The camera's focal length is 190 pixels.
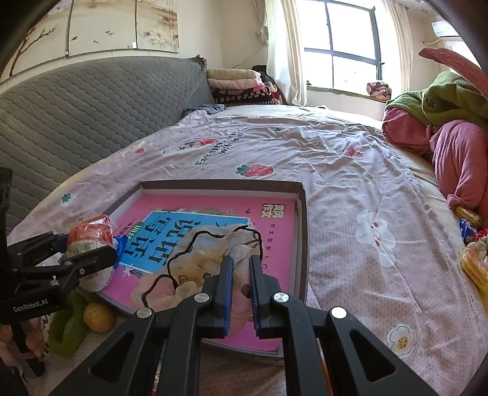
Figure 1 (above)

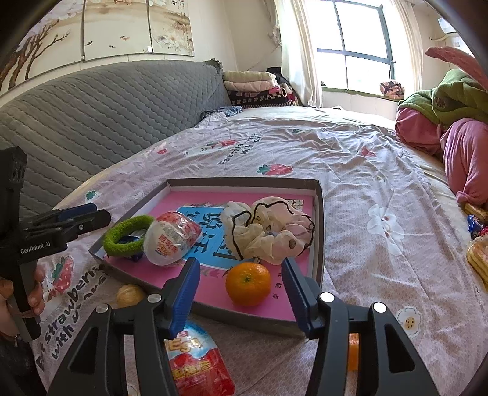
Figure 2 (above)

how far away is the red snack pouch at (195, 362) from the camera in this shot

approximately 85 millimetres

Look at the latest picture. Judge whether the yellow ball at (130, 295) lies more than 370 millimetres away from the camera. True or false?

false

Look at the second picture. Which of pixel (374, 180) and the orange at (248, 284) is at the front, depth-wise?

the orange at (248, 284)

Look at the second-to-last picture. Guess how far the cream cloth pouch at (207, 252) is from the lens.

approximately 129 millimetres

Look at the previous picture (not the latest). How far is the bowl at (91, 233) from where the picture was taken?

approximately 138 millimetres

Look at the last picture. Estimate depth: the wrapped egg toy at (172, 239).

approximately 194 millimetres

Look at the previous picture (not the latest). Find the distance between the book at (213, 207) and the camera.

approximately 278 millimetres

